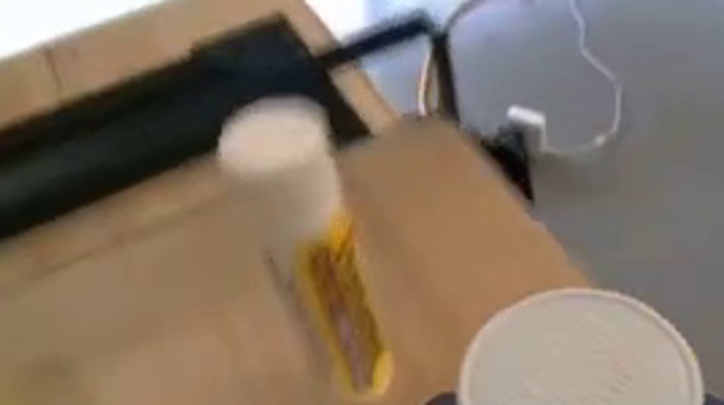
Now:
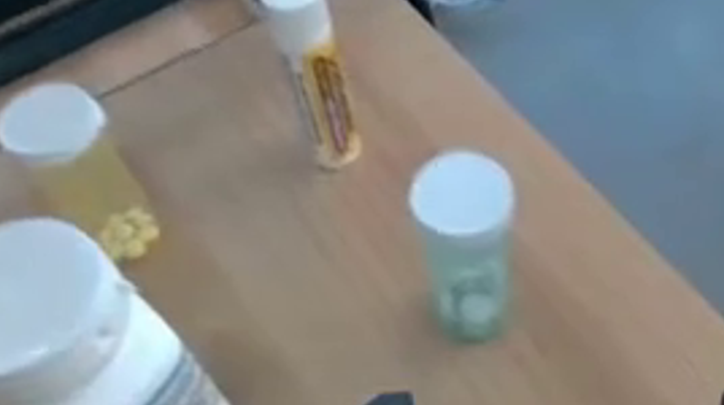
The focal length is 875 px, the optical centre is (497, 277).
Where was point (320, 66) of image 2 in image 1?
[322, 264]
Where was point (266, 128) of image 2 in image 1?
[259, 332]
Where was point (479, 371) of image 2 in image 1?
out of view
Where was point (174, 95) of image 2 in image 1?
[145, 275]
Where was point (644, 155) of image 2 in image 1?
out of view
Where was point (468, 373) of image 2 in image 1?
out of view
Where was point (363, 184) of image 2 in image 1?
out of view
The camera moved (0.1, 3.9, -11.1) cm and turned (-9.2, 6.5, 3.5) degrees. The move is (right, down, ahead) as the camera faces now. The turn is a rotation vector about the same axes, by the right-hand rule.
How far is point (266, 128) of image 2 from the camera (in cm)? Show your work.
In image 1: (259, 332)
Lens distortion: small
With the camera's turn undone = (259, 332) rotated by (9.2, -6.5, -3.5) degrees = (148, 209)
Parallax in x = 148 - 266 = -118 px
Pixels from centre = 148 - 497 = -349 px
Depth = (focal length * move right - pixels from centre * move ahead) / parallax = (875 * 0.1 - (-349) * (-11.1)) / (-118) = (87.5 - 3873.9) / (-118) = -3786.4 / (-118) = 32.1 cm
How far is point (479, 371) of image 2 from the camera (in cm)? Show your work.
In image 1: out of view, so can't triangulate
Depth by eye ≈ 26.6 cm
